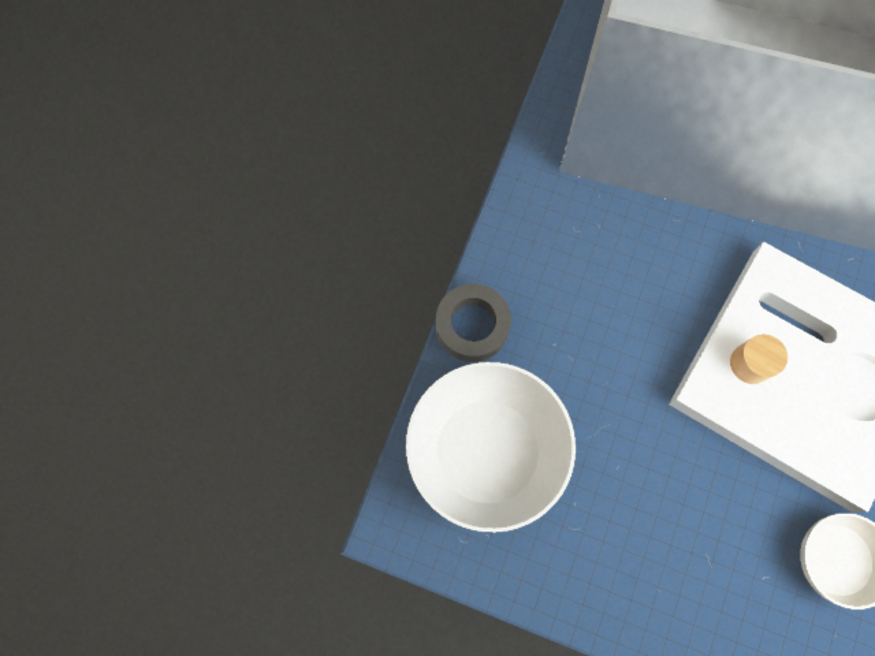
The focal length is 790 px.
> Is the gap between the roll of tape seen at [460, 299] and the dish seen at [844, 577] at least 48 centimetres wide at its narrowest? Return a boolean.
False
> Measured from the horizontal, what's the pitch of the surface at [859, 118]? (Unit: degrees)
About 90 deg.
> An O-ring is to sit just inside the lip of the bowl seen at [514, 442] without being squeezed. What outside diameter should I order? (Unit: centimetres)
About 10 centimetres.
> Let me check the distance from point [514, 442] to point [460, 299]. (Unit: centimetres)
About 11 centimetres.
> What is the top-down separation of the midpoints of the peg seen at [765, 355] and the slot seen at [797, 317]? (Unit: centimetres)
About 5 centimetres.
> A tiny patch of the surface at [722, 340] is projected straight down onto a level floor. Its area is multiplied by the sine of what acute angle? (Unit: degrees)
About 90 deg.
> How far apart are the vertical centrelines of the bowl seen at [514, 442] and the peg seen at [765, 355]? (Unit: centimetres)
About 19 centimetres.
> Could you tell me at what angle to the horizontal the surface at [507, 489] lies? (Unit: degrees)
About 1 deg.
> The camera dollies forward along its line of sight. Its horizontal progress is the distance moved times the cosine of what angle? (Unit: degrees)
About 75 deg.
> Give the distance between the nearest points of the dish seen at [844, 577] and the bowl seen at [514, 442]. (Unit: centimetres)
About 16 centimetres.
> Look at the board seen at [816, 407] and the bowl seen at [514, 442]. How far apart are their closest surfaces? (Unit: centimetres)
About 8 centimetres.
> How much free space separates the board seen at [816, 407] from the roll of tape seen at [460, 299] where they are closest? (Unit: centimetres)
About 12 centimetres.
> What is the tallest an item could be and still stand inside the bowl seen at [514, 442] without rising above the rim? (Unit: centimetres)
About 4 centimetres.
